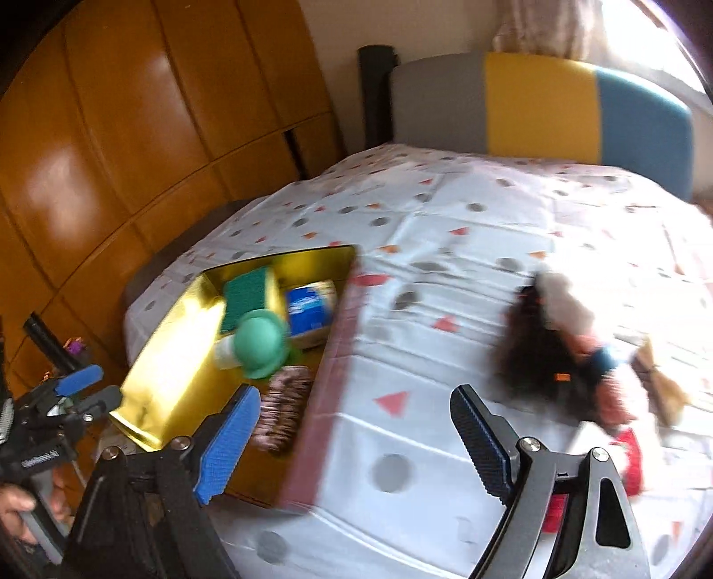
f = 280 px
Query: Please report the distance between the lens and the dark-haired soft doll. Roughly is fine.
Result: 19 cm from the camera.
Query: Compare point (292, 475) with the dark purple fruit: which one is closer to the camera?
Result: I don't see a dark purple fruit.
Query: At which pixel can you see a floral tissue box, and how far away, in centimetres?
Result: I can't see the floral tissue box here.
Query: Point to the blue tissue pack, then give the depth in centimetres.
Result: (310, 312), 28 cm
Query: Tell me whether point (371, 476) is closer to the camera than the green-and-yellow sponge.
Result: yes
